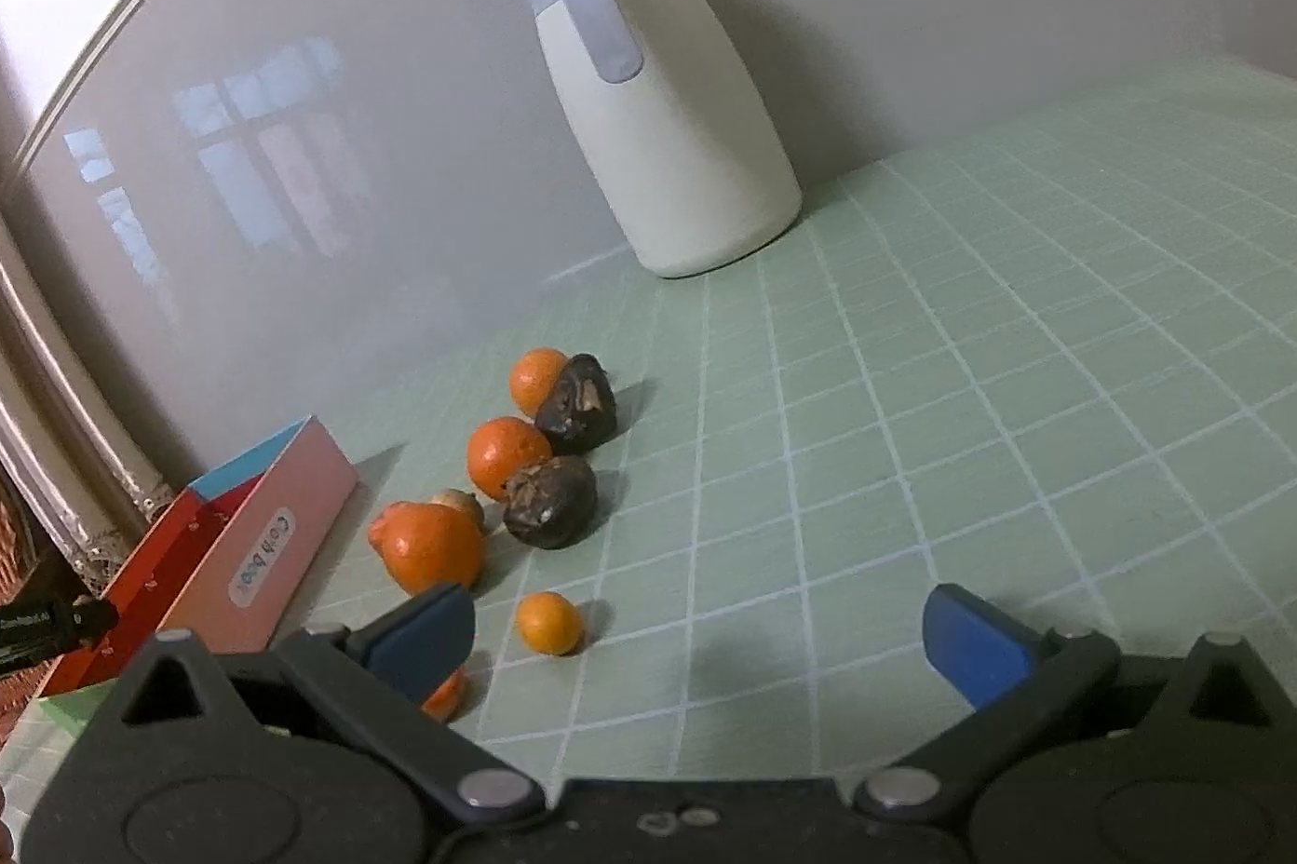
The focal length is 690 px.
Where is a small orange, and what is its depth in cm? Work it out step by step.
Position in the image: (503, 445)
Edge pixels: (472, 481), (533, 426)
Apparent size = √((533 − 472)² + (481 − 426)²) = 82 px
Actual size ≈ 3.7 cm
Depth = focal length × actual size / apparent size = 690 × 3.7 / 82 = 31.1 cm
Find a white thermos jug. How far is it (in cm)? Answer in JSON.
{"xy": [673, 130], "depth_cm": 40.7}
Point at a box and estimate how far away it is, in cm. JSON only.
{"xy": [218, 567], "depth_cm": 29.3}
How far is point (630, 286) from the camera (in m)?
0.52
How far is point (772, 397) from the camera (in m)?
0.30
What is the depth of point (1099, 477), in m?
0.18
